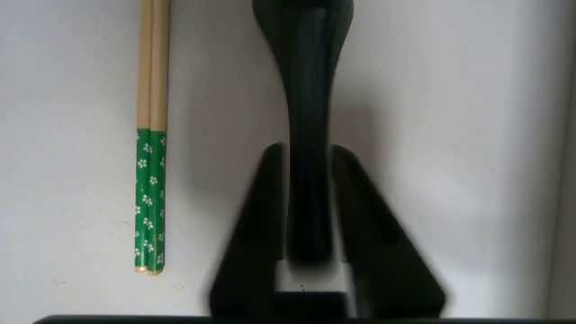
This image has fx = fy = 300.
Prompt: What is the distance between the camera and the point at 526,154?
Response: 14.1cm.

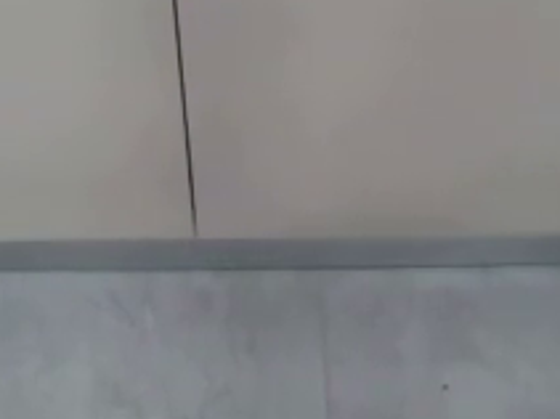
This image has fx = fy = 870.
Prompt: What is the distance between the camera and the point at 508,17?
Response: 67.1cm.

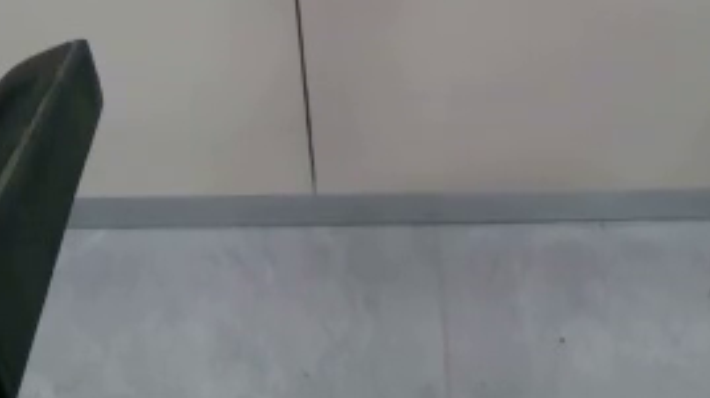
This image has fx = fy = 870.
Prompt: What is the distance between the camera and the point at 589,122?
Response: 79.4cm.

